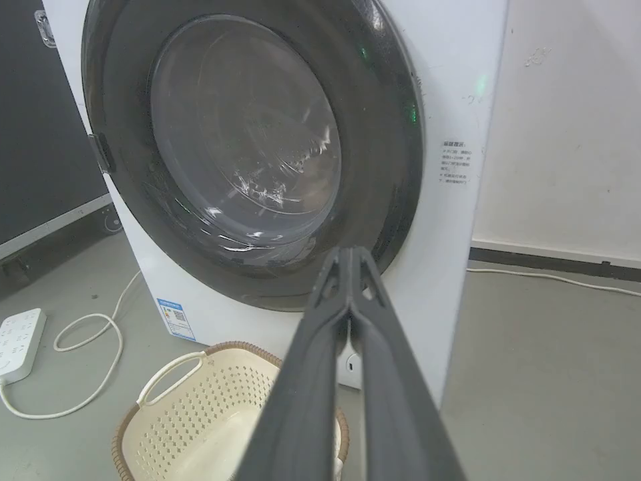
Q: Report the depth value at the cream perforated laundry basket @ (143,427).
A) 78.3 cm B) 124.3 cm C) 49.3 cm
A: C
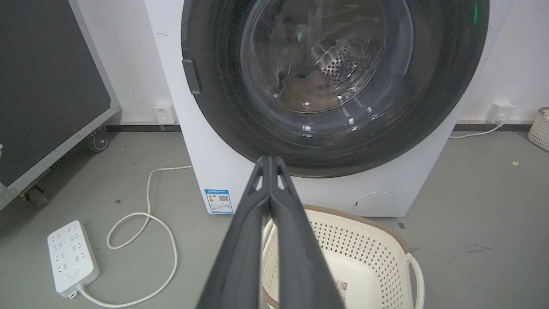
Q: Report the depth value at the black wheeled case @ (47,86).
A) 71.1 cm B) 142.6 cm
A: A
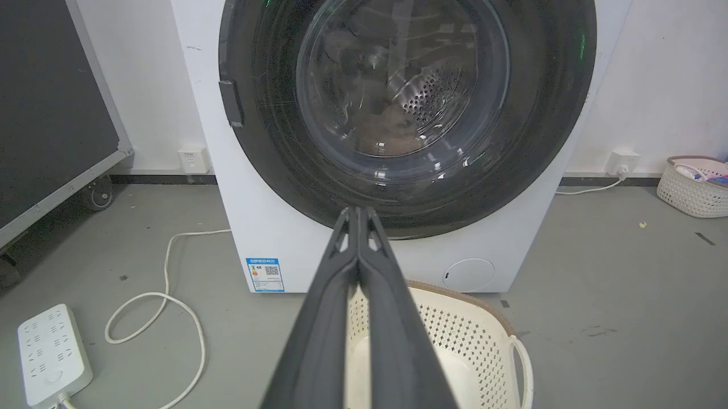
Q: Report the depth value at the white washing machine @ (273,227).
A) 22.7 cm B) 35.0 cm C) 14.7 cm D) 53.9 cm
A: D
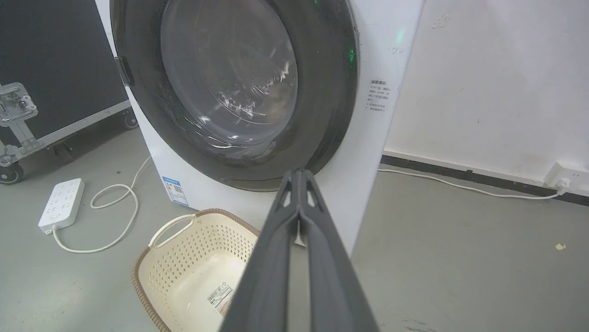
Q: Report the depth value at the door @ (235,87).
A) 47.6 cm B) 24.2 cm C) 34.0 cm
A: A
